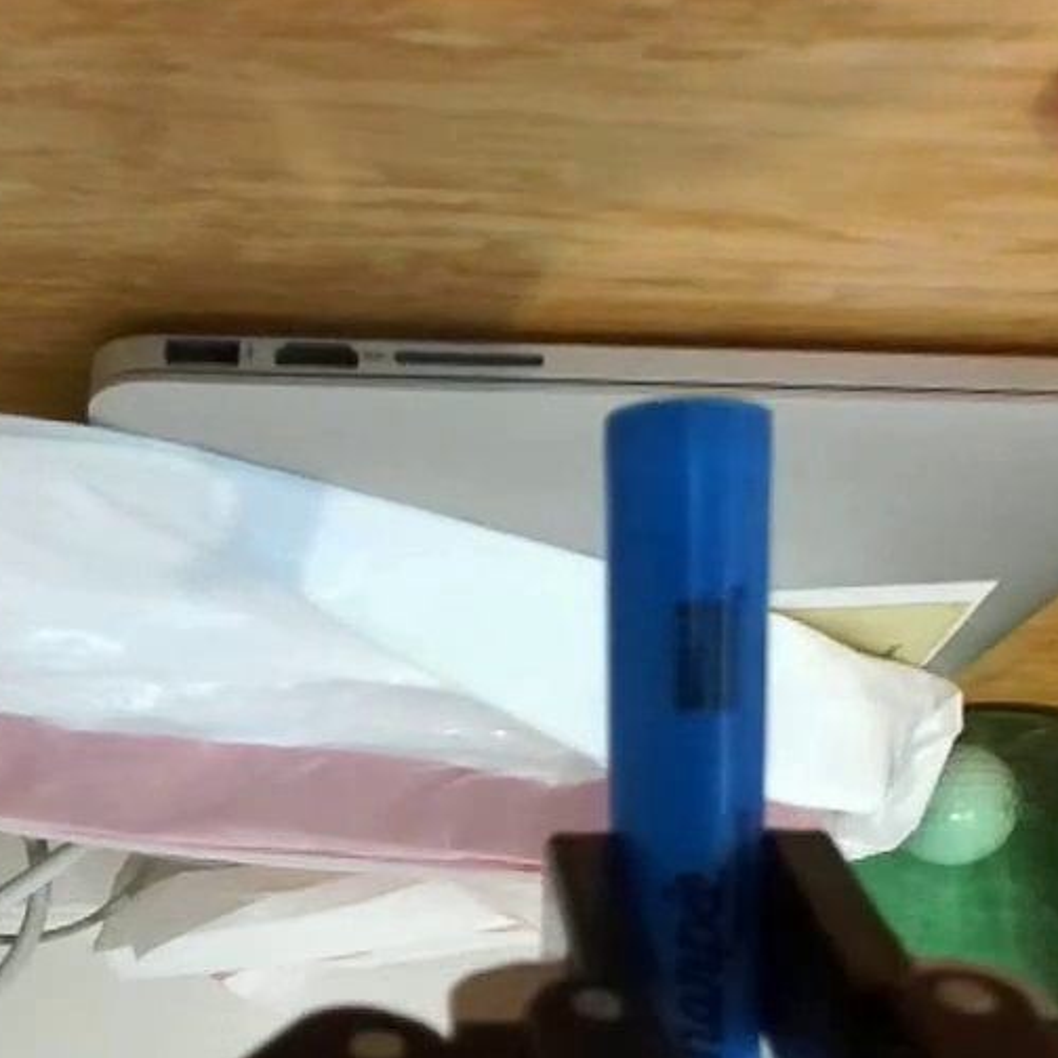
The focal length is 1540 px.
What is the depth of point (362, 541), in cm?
30.5
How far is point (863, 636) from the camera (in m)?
0.38
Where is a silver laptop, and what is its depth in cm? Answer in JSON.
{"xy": [970, 470], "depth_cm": 29.7}
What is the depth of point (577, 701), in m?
0.34
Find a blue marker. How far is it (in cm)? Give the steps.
Position in the image: (682, 444)
Opposite edges: (611, 777), (764, 777)
Size in pixels = 764 - 611 = 153 px
Physical size ~ 1.6 cm
Depth = focal length * physical size / size in pixels = 1540 * 1.6 / 153 = 16.1 cm
